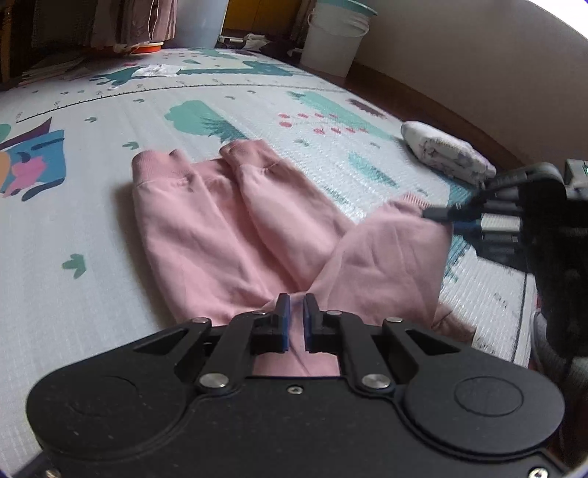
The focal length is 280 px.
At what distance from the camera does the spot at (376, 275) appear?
It's about 0.199 m away.
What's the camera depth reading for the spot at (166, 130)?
Roughly 0.351 m.
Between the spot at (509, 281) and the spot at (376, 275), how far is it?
My estimate is 0.302 m.
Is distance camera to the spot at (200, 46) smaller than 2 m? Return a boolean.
true
